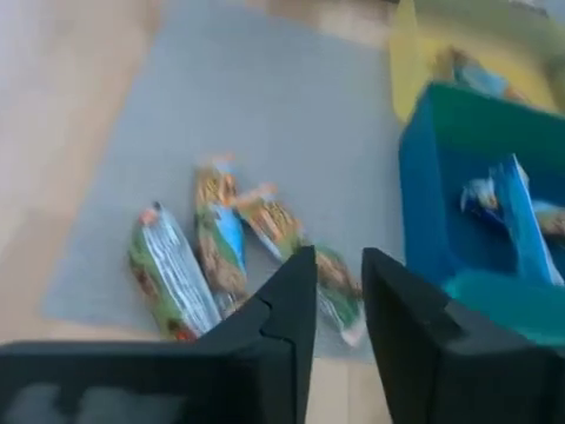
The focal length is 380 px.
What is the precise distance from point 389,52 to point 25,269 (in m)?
0.422

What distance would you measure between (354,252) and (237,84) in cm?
19.6

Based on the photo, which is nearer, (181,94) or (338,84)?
(181,94)

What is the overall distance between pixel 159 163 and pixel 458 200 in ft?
0.887

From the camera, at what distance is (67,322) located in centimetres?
23.8

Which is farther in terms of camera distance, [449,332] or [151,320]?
[151,320]

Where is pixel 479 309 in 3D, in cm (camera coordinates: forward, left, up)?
(27.9, -14.7, -7.2)

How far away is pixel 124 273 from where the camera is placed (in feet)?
0.850

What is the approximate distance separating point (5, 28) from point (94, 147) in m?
0.151

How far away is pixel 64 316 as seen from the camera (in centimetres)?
23.9

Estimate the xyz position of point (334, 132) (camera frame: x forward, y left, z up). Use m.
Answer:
(0.366, -0.051, 0.076)

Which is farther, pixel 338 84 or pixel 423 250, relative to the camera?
pixel 338 84

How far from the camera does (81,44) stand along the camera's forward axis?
352 mm

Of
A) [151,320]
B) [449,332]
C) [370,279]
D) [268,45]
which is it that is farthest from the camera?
[268,45]

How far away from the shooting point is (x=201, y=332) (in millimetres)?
222

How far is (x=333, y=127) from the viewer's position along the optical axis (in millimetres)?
370

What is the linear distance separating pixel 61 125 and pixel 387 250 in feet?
0.908

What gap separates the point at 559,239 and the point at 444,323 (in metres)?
0.362

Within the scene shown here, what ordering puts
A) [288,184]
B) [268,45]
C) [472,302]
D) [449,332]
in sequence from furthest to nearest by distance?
[268,45] > [288,184] > [472,302] > [449,332]

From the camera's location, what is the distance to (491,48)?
1.620 ft

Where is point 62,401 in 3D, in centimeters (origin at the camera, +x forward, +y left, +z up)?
(3.7, 2.1, -1.8)

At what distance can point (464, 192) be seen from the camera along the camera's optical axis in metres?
0.343

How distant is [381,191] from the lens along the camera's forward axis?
0.343 m
